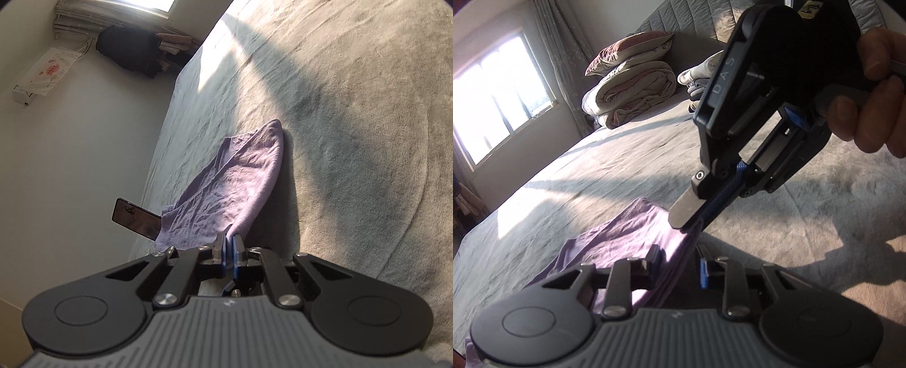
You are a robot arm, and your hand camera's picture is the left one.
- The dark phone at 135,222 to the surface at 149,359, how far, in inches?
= 21.6
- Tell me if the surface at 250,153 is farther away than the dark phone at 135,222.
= nope
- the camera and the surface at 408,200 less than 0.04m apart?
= nope
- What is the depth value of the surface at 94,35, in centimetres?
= 181.3
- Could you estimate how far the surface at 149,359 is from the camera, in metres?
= 0.032
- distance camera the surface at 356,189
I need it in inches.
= 5.0
